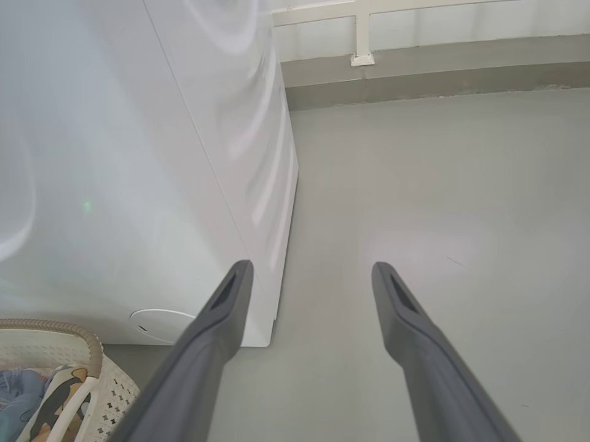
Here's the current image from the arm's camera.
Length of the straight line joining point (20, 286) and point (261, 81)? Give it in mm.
383 mm.
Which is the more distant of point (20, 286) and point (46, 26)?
Point (20, 286).
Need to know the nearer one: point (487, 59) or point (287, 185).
Point (287, 185).
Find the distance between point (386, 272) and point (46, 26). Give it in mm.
193 mm.
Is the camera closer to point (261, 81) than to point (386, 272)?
No.
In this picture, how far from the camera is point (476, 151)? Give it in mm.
689 mm.
